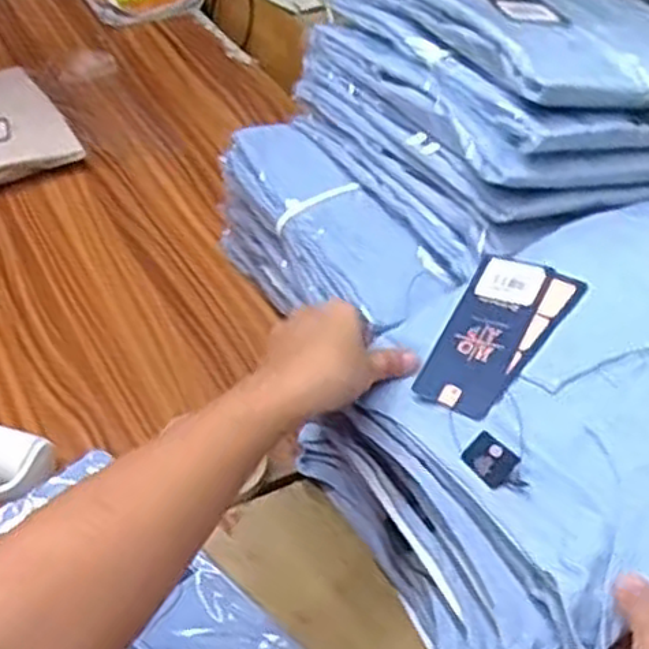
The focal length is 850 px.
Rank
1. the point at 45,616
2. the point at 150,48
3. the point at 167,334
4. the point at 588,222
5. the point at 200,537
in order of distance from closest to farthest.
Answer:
the point at 45,616 → the point at 200,537 → the point at 588,222 → the point at 167,334 → the point at 150,48

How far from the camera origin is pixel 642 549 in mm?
420

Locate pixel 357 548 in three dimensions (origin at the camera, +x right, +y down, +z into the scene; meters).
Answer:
(0.021, 0.150, 0.564)

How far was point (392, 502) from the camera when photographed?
51.0 cm

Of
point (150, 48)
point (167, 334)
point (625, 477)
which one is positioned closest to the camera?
point (625, 477)

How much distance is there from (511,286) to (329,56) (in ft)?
0.822

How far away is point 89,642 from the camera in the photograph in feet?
1.030

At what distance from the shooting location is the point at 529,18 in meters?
0.577

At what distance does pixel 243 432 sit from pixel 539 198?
0.892 ft

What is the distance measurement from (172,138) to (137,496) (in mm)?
680

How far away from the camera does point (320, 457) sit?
1.905 ft

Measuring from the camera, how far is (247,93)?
102.8 cm

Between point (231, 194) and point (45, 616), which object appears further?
point (231, 194)

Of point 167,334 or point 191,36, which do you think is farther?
point 191,36

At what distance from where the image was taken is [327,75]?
682 mm

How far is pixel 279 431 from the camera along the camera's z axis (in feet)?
1.322

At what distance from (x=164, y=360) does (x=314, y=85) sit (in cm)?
25.0

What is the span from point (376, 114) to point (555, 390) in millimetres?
262

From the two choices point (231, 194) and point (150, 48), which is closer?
point (231, 194)

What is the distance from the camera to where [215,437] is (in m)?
0.376

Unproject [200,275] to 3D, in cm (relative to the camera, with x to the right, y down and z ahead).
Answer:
(-11.6, -4.4, 78.1)

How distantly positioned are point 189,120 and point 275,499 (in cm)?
54.6

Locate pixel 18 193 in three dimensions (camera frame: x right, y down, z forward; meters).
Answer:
(-0.319, -0.136, 0.869)
